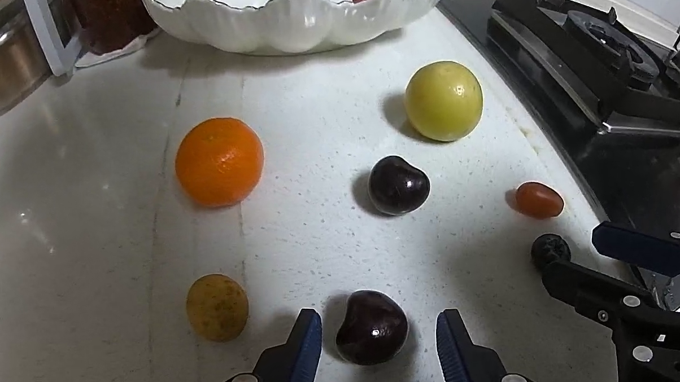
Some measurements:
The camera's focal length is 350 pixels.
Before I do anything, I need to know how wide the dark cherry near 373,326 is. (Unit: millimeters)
24 mm
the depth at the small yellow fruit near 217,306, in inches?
4.6 in
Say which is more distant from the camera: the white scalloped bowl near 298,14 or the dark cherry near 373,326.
the white scalloped bowl
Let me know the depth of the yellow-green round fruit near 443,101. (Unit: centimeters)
17.8 cm
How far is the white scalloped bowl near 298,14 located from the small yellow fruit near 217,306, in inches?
6.6 in
